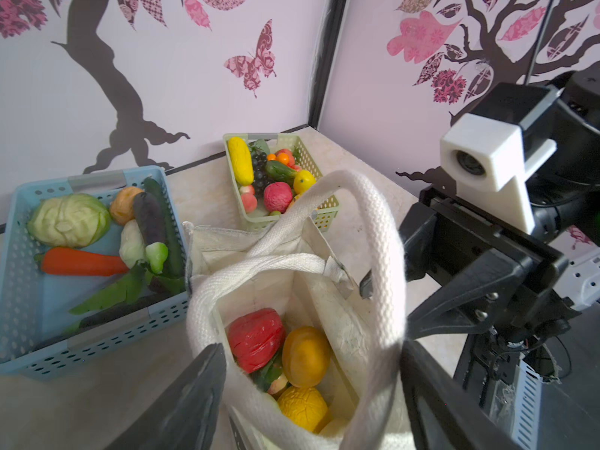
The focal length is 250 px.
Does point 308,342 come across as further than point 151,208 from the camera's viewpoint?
No

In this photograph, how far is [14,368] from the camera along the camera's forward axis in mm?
280

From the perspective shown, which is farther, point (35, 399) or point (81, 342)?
point (35, 399)

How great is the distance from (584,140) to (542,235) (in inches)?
2.58

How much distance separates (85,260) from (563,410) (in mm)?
821

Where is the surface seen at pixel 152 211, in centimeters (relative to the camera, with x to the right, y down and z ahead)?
(-23.9, -2.2, 41.9)

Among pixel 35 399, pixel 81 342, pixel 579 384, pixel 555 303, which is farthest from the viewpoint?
pixel 579 384

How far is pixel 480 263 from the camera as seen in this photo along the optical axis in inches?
6.10

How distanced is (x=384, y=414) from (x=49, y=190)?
585 mm

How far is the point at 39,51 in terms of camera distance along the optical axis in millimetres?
401

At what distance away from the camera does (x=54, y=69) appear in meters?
0.423

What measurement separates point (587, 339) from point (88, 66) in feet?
3.628

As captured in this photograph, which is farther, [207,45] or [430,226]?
[207,45]

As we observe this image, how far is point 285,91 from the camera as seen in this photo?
82.4cm

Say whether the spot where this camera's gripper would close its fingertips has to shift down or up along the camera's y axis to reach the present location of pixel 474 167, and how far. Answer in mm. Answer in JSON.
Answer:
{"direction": "up", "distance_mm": 77}

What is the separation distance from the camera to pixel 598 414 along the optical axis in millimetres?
425

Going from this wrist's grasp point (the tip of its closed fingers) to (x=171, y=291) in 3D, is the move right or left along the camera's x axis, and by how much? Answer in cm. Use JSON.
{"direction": "left", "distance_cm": 19.1}

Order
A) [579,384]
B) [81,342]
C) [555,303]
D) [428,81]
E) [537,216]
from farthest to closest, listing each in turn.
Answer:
1. [428,81]
2. [579,384]
3. [555,303]
4. [81,342]
5. [537,216]

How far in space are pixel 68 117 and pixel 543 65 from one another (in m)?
0.957

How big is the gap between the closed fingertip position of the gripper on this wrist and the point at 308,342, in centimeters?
24.6

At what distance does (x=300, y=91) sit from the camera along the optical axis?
2.864 ft

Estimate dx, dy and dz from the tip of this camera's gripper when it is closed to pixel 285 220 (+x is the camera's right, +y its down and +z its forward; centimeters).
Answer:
(-1.3, -5.0, 8.9)

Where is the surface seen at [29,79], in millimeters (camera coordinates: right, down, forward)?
(-431, -217, 411)

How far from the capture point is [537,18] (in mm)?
479

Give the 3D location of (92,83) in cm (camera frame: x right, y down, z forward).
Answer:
(-38.1, -24.4, 46.8)

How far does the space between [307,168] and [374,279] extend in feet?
1.937

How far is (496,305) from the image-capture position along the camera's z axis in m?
0.164
